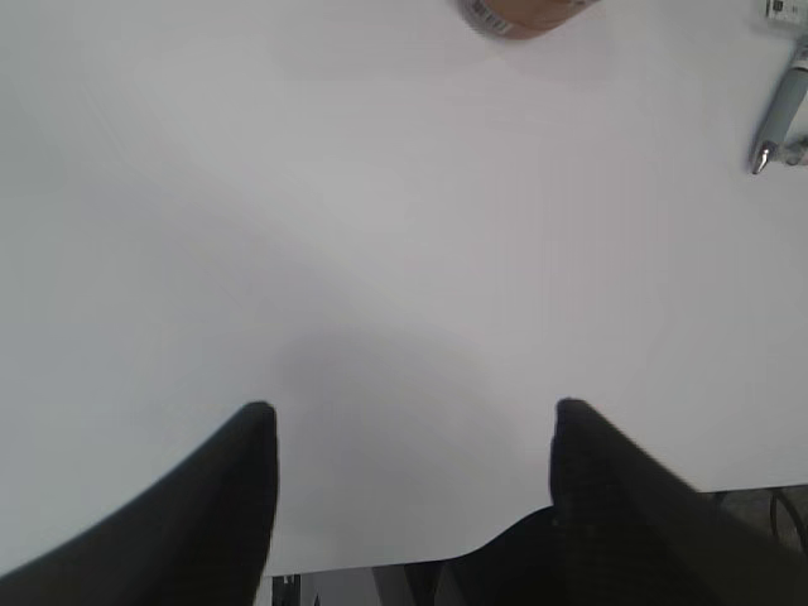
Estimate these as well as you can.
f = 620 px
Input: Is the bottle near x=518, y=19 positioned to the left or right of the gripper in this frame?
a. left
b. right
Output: b. right
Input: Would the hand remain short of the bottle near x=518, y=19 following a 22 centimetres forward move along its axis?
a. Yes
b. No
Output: b. No
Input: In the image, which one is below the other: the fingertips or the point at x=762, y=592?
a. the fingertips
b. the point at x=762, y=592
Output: b. the point at x=762, y=592
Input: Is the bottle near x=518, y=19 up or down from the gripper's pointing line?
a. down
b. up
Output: b. up
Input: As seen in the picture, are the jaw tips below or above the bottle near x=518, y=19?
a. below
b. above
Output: a. below
